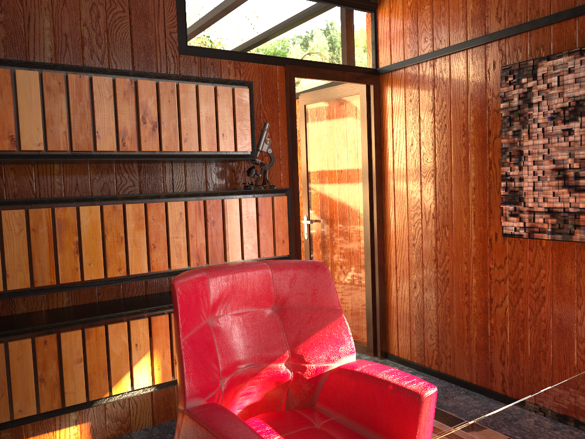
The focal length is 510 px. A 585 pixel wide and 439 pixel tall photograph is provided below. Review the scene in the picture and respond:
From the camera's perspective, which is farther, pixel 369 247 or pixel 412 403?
pixel 369 247

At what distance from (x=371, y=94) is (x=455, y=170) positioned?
2.71 feet

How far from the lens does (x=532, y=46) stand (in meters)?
2.49

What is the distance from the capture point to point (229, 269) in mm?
1680

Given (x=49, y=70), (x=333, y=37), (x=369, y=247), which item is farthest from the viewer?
(x=369, y=247)

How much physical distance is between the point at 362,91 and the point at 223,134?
1.37m

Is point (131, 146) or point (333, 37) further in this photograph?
point (333, 37)

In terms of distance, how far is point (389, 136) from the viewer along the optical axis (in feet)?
11.0

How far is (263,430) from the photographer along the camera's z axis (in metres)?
1.56

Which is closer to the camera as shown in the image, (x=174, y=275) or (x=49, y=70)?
(x=49, y=70)

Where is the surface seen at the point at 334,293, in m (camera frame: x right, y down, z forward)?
(0.14, 0.25, 1.71)

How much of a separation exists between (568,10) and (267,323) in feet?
6.45

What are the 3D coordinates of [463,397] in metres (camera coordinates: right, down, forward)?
(0.95, 0.99, 2.83)

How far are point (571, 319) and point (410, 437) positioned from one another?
1.46m

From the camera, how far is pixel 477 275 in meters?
2.84

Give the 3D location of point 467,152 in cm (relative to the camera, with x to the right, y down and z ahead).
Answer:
(98, -37, 285)

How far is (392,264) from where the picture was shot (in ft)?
11.2

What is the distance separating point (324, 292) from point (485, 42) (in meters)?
1.78

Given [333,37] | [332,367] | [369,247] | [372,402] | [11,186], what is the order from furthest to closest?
[369,247] → [333,37] → [11,186] → [332,367] → [372,402]

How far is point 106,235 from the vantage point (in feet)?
7.09

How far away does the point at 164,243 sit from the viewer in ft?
7.55

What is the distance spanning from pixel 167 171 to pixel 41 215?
0.74 meters

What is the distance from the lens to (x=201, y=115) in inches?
93.5
